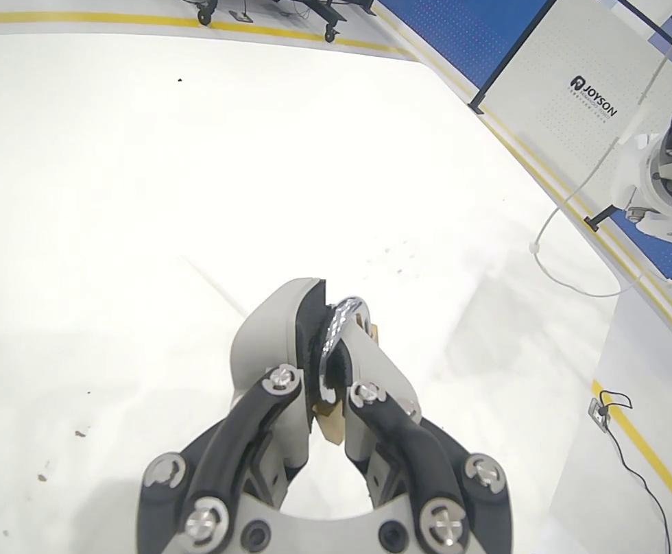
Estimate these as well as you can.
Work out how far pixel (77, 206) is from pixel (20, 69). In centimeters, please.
About 14.7 centimeters.
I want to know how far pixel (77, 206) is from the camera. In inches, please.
8.3 inches.
